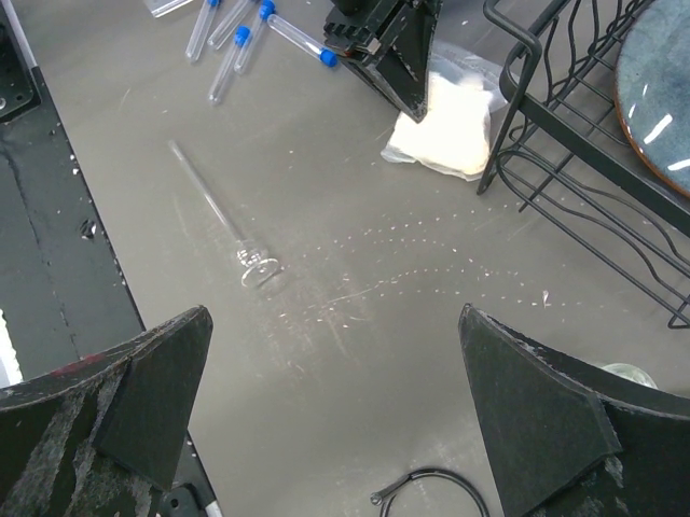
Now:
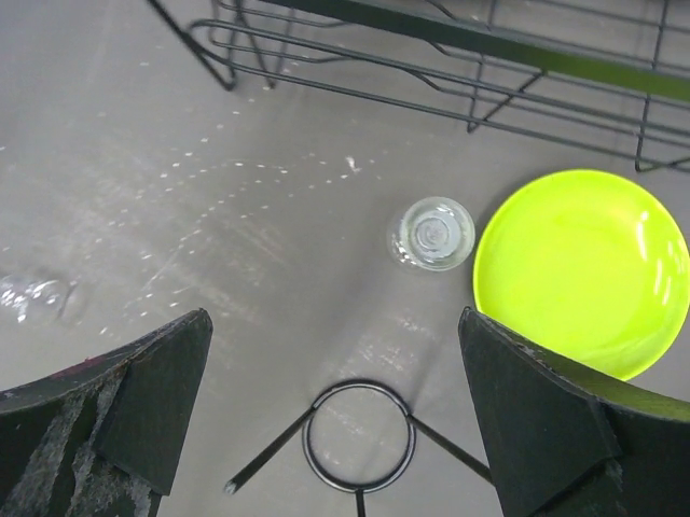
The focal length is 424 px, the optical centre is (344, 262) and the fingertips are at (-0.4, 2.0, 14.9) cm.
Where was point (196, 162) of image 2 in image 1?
[422, 231]
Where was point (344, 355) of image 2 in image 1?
[458, 448]
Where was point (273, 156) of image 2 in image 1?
[484, 258]
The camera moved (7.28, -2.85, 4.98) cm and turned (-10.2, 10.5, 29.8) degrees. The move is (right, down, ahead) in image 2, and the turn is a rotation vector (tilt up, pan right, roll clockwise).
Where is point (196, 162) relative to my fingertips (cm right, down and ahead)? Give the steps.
Match in image 1: (422, 231)
Lens distortion: small
With the camera's turn undone = (422, 231) rotated by (10.2, -10.5, -29.8) degrees = (302, 141)
Disparity in x = 302 − 196 = 106 px
Pixels from centre = 302 − 344 = -42 px
Depth = (focal length × move right − pixels from centre × move ahead) ÷ disparity = (424 × 7.28 − (-42) × 4.98) ÷ 106 = (3086.72 − (-209.16)) ÷ 106 = 3295.88 ÷ 106 = 31.1 cm
Right of the camera = (x − centre x) × depth ÷ focal length = (196 − 344) × 31.1 ÷ 424 = -10.9 cm
Down from the camera = (y − centre y) × depth ÷ focal length = (162 − 262) × 31.1 ÷ 424 = -7.3 cm
Offset = (right, down, depth) − fingertips = (-10.9, -7.3, 31.1) − (-0.4, 2.0, 14.9) = (-10.5, -9.3, 16.2) cm
Is that point where the fingertips would close? no
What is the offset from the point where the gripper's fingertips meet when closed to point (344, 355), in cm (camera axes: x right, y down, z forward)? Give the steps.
Match in image 1: (458, 448)
Lens distortion: small
With the camera's turn undone = (458, 448) rotated by (10.2, -10.5, -29.8) degrees = (429, 307)
Disparity in x = 429 − 344 = 85 px
Pixels from centre = 429 − 344 = 85 px
Depth = (focal length × move right − pixels from centre × move ahead) ÷ disparity = (424 × 7.28 − 85 × 4.98) ÷ 85 = (3086.72 − 423.3) ÷ 85 = 2663.42 ÷ 85 = 31.3 cm
Right of the camera = (x − centre x) × depth ÷ focal length = (344 − 344) × 31.3 ÷ 424 = 0.0 cm
Down from the camera = (y − centre y) × depth ÷ focal length = (355 − 262) × 31.3 ÷ 424 = 6.9 cm
Offset = (right, down, depth) − fingertips = (0.0, 6.9, 31.3) − (-0.4, 2.0, 14.9) = (0.4, 4.9, 16.4) cm
Is that point where the fingertips would close? no
